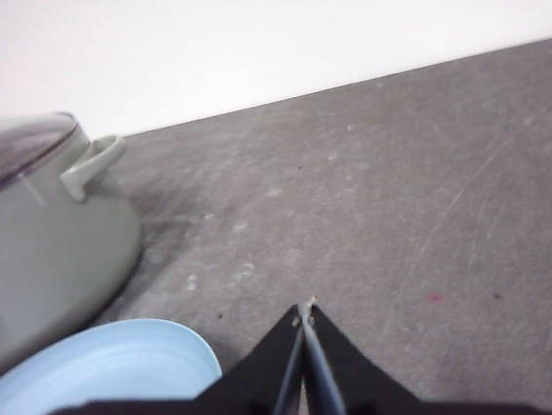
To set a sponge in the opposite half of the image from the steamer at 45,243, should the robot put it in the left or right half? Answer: right
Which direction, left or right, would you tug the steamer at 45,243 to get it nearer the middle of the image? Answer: right
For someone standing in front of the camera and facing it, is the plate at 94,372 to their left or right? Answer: right
